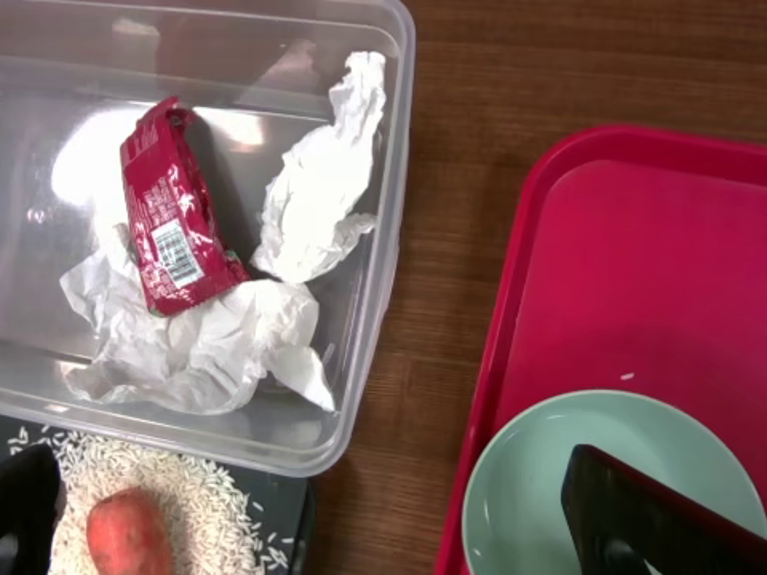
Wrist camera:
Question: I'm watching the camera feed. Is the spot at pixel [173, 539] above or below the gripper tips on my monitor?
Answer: below

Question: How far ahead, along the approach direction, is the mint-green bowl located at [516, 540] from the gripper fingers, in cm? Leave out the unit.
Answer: 10.7

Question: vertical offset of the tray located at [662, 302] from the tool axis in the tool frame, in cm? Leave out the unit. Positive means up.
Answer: -5.0

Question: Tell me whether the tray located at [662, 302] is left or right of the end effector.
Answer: right

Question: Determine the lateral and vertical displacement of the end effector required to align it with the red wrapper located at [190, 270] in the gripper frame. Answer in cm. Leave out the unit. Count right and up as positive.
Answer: -6.3, -3.5

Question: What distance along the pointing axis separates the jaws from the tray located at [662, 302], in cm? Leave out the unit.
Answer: 16.4

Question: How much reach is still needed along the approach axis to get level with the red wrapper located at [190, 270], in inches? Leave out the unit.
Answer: 6.7

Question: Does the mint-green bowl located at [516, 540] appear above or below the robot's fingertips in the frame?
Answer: below

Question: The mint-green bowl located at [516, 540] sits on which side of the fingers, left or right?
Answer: right

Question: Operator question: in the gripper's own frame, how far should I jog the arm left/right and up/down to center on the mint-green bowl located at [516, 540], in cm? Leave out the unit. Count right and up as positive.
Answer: 10.1, -15.6

